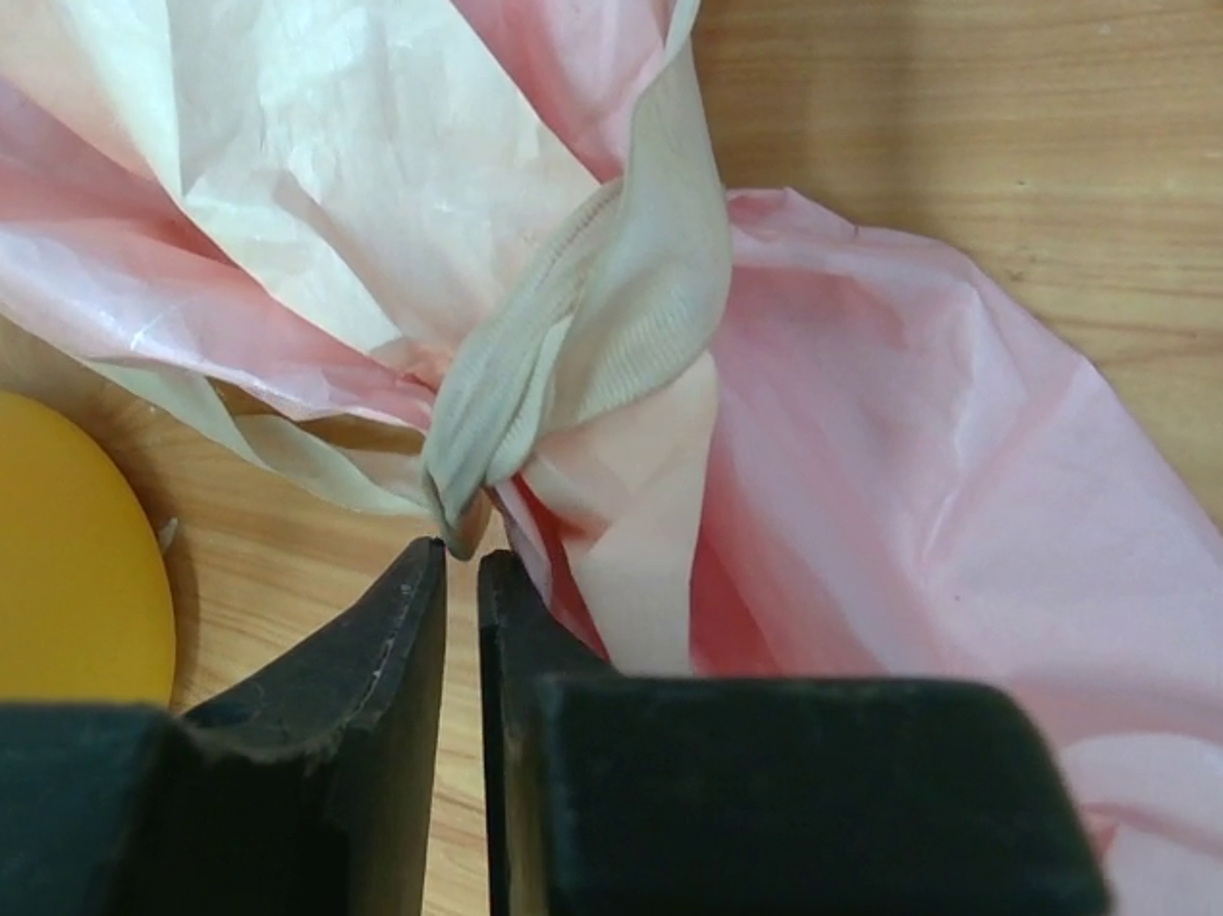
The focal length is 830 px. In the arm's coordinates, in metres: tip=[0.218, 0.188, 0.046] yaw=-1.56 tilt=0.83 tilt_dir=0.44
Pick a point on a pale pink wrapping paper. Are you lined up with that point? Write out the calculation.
Pale pink wrapping paper: pixel (924, 515)
Going straight down, the gripper lands at: (514, 530)
Gap right in the picture: about 0.076 m
Gap up in the picture: about 0.008 m
Picture right, in the arm's axes = (cos(yaw), sin(yaw)) = (cos(-1.56), sin(-1.56)) = (0.011, -1.000)
Picture up, in the arm's axes = (-sin(yaw), cos(yaw)) = (1.000, 0.011)
Move = gap right * picture right + gap up * picture up = 0.076 * (0.011, -1.000) + 0.008 * (1.000, 0.011) = (0.009, -0.076) m
Target = tip + move = (0.218, 0.188) + (0.009, -0.076) = (0.227, 0.112) m
Distance to move = sqrt(0.009^2 + (-0.076)^2) = 0.077 m
Lined up (within 0.02 m)? 0.077 >= 0.02, so no
